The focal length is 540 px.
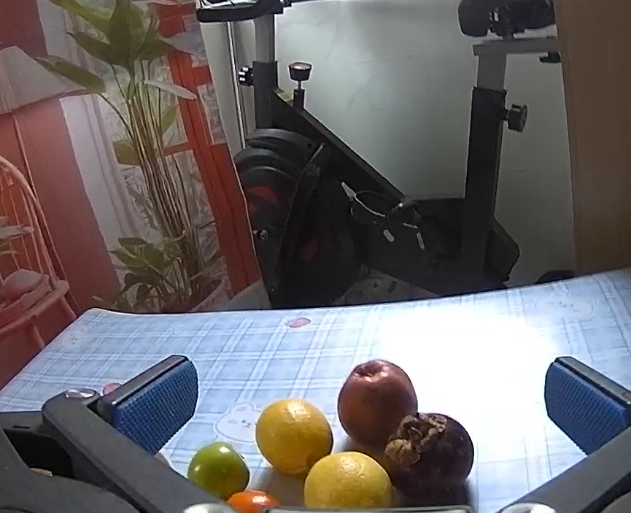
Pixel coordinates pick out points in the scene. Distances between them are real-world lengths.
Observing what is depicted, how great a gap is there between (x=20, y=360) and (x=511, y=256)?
3.275 ft

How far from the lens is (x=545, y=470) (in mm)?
321

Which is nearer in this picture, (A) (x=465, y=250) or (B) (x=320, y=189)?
(A) (x=465, y=250)

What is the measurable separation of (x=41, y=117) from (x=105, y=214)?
0.762ft

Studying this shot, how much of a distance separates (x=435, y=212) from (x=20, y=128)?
82.1 centimetres

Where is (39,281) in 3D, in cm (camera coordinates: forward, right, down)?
(93.9, -51.5, 5.2)

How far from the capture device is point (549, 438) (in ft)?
1.132

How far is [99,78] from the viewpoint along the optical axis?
3.222 feet

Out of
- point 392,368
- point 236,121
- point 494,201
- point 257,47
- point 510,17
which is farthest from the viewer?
point 236,121

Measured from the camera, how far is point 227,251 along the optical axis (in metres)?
1.288

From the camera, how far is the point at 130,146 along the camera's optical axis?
105.9cm

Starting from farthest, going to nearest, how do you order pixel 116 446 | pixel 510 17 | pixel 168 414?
pixel 510 17 → pixel 168 414 → pixel 116 446

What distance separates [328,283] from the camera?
1.380 m

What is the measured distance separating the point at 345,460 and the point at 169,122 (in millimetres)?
961

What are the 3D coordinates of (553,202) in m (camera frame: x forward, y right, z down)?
(1.085, 0.500, -0.110)

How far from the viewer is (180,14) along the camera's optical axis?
1.097m

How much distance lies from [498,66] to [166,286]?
2.632ft

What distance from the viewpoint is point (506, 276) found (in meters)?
1.136

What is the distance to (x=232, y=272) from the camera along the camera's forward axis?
4.286ft

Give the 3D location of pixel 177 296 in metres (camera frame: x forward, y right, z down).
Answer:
(1.195, -0.305, 0.090)

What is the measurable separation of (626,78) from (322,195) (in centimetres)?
85.2

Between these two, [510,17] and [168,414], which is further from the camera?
[510,17]

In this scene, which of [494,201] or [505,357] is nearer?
[505,357]
